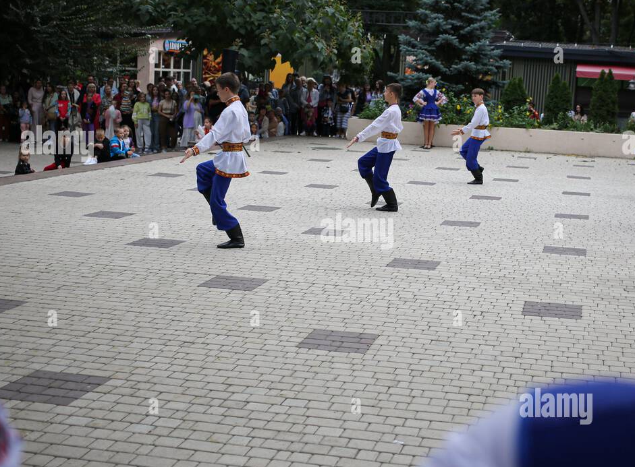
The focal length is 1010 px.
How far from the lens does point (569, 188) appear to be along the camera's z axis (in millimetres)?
19483

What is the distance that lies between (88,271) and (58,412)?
167 inches

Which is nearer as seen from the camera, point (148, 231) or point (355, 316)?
point (355, 316)

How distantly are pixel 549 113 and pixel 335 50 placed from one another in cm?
661

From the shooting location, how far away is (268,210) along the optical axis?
14.8 meters

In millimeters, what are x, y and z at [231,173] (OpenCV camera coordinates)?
(-991, -689, 11690)

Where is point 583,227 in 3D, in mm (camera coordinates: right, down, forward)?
(3778, -88, 14239)

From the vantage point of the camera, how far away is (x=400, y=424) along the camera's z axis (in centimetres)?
582

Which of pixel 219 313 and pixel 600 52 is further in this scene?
pixel 600 52

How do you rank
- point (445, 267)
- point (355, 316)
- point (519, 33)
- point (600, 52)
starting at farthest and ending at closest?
point (519, 33), point (600, 52), point (445, 267), point (355, 316)

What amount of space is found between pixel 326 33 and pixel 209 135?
1873 centimetres

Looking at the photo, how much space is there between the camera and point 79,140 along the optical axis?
2495 centimetres

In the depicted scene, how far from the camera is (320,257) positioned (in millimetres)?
11200

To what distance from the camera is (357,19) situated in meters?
31.8

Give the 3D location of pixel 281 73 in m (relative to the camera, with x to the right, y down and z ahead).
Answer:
(-1.66, -7.51, 47.62)

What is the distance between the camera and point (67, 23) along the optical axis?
1037 inches

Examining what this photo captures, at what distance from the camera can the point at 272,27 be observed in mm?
28455

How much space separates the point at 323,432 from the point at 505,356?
84.9 inches

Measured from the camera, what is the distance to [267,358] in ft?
23.6

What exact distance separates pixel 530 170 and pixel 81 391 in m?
17.7

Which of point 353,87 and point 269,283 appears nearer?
point 269,283

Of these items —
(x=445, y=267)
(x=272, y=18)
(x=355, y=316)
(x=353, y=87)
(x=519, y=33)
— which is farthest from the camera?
(x=519, y=33)

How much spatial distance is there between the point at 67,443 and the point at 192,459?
0.73 meters
